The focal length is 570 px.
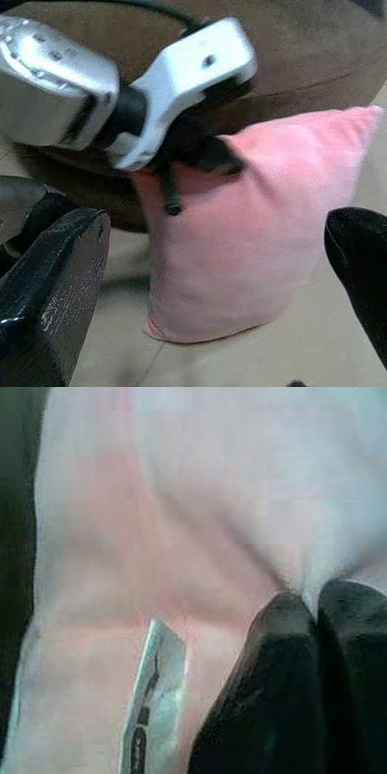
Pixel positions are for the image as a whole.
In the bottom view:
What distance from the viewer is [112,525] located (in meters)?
0.14

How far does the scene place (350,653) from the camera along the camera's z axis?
7.0 cm

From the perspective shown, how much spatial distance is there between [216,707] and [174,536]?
0.181 feet

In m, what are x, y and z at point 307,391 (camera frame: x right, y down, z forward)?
(0.025, -0.042, 0.124)

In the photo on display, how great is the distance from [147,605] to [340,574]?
0.169 ft

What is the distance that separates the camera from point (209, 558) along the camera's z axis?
4.54 inches

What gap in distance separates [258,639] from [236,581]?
35 mm

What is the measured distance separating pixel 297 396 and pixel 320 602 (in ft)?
0.19

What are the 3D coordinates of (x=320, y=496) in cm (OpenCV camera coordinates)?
(2.4, -1.6, 10.5)

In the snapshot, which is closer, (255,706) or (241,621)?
(255,706)

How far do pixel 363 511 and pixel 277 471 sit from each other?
19 mm

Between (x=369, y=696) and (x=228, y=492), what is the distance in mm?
59

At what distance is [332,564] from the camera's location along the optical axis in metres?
0.09

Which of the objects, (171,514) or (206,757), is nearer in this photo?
(206,757)

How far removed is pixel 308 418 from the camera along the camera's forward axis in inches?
4.67

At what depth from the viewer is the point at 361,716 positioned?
0.210ft

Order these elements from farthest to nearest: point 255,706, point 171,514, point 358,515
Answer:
point 171,514 → point 358,515 → point 255,706

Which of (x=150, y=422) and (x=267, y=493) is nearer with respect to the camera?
(x=267, y=493)

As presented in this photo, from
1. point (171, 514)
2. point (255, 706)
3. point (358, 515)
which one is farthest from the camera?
point (171, 514)

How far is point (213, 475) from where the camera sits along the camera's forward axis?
0.385 feet

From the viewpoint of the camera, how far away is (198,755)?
0.07 meters

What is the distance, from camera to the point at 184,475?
0.12m

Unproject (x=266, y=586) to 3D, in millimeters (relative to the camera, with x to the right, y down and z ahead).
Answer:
(13, 1, 101)
